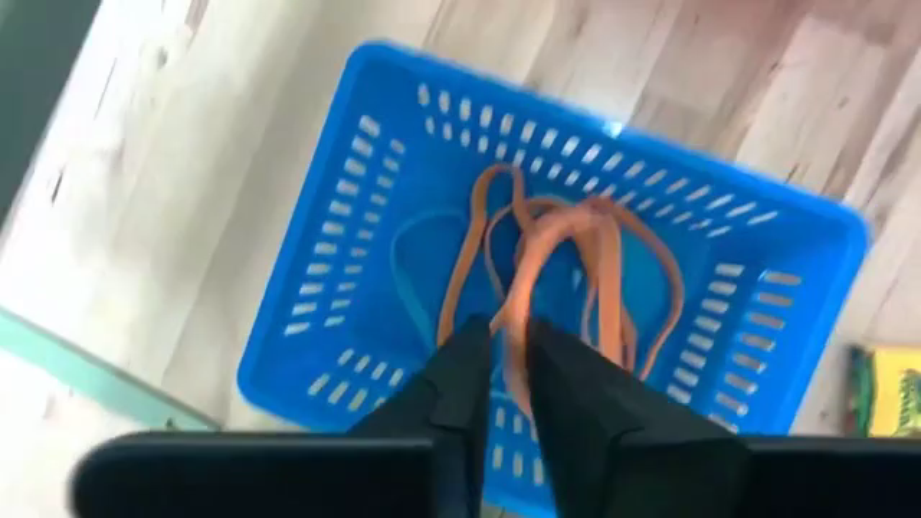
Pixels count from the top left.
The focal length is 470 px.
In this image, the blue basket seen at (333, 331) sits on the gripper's left.
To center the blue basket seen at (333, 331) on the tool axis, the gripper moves 0.059 m to the left and 0.028 m down.
